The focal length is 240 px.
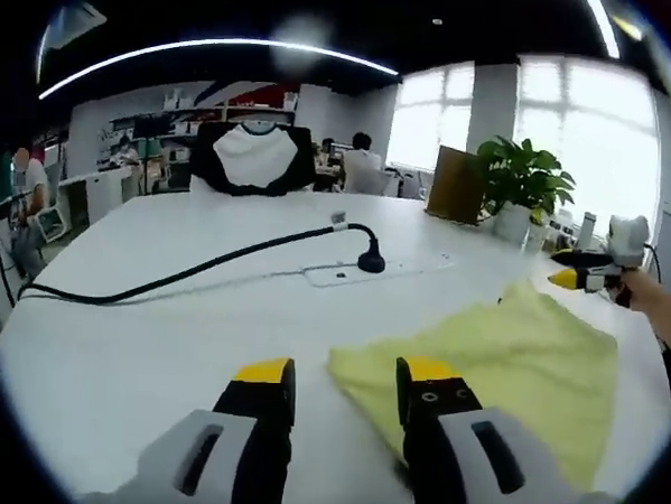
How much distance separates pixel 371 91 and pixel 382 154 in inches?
65.67

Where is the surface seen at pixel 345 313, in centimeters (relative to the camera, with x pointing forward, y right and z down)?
(21.7, 0.9, 5.8)

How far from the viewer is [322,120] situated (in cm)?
447.3

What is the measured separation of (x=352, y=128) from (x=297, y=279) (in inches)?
211.15

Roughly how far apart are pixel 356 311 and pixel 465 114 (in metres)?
3.23

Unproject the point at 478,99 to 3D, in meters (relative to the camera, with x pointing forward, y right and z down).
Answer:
(2.028, 1.720, -1.894)

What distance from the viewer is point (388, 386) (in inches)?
5.41

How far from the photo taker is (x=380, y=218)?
23.46 inches

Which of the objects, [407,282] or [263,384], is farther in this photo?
[407,282]

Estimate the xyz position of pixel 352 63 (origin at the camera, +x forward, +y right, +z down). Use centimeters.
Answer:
(331.3, 25.1, -349.0)

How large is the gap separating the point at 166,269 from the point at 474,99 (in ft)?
10.80

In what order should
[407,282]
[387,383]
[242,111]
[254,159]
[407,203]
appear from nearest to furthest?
[387,383]
[407,282]
[254,159]
[407,203]
[242,111]

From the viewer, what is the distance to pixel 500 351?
6.53 inches

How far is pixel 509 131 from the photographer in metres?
1.76

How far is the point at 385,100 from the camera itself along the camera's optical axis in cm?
378.7

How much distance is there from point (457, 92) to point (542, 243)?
286.5 centimetres

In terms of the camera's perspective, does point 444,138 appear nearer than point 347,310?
No

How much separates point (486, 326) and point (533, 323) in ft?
0.28

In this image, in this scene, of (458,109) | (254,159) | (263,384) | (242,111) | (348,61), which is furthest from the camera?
(242,111)

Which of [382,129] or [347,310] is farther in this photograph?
[382,129]

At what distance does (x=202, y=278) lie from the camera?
0.23 meters

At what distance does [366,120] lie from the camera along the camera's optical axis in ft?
14.45

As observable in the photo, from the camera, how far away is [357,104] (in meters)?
4.70
